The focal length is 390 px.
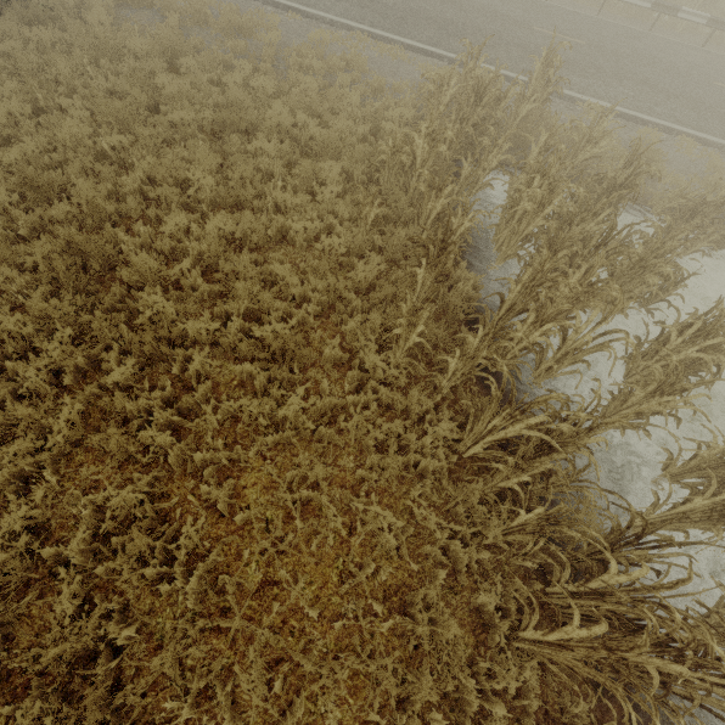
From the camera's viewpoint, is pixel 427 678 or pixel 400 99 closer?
pixel 427 678

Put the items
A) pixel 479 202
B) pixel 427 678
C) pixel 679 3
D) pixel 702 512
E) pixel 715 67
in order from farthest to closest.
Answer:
pixel 679 3
pixel 715 67
pixel 479 202
pixel 702 512
pixel 427 678

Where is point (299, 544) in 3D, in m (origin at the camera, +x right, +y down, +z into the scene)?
(-0.72, 2.07, 4.48)

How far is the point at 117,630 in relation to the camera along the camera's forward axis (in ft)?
11.8

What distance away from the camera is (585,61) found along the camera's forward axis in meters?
11.8

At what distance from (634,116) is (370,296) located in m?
10.3

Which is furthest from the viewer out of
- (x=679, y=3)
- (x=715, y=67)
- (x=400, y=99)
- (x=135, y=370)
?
(x=679, y=3)

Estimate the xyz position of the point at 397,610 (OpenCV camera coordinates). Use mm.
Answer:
(371, 2685, 4304)

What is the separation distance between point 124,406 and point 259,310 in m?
2.29

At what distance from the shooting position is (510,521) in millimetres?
4254

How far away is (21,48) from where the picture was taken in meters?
8.16

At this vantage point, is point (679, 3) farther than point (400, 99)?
Yes

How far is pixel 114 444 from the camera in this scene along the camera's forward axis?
443 cm

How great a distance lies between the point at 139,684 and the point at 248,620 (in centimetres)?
102

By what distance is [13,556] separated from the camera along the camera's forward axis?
3671 mm

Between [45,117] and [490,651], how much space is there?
1106 centimetres

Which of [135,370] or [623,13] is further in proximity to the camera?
[623,13]

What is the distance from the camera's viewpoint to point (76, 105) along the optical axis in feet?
24.3

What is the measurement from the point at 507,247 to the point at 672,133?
797 cm

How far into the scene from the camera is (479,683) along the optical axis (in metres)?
4.07

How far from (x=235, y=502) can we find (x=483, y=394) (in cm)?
372

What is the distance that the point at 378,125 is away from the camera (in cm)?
878

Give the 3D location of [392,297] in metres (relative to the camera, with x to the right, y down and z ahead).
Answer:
(0.46, -1.01, 6.02)
